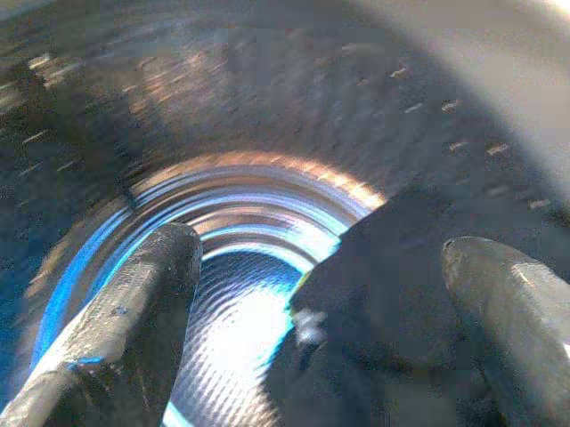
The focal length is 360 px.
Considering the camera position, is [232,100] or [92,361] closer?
[92,361]

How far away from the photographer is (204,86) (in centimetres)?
48.1

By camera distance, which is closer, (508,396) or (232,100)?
(508,396)

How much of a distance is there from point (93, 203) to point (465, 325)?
1.957 feet

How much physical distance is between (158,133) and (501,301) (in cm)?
55.1

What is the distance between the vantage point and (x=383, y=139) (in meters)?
0.457

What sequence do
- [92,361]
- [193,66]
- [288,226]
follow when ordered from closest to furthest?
[92,361] < [193,66] < [288,226]

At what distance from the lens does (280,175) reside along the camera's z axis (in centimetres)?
59.4

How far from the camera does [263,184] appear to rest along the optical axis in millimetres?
601

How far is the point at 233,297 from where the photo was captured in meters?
0.597

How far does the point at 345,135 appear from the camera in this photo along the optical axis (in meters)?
0.516

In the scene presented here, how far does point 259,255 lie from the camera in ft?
1.981

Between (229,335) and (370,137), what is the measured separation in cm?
37.4

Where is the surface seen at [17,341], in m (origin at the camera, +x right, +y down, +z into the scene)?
(-0.361, 0.173, 0.482)

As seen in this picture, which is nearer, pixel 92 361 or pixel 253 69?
pixel 92 361

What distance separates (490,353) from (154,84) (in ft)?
1.546

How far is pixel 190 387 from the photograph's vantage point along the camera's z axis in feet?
1.816

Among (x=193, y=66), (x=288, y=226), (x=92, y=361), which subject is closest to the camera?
(x=92, y=361)

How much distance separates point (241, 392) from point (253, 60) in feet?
1.531

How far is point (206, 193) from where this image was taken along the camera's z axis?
631 mm

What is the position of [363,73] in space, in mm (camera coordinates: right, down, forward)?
(77, -140, 365)

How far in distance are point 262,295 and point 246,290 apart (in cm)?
2.8

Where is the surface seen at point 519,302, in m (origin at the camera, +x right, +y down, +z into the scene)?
(0.043, 0.017, 0.066)
